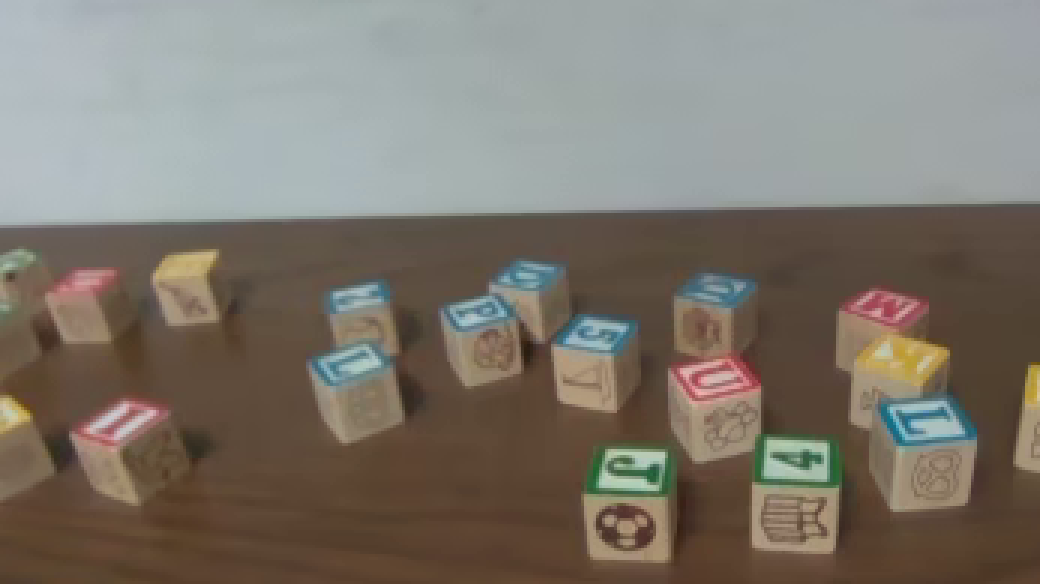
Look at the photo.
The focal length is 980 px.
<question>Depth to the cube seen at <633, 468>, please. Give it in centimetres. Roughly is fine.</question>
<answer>35 centimetres</answer>
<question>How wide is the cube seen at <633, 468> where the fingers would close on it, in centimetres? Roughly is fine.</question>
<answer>3 centimetres</answer>
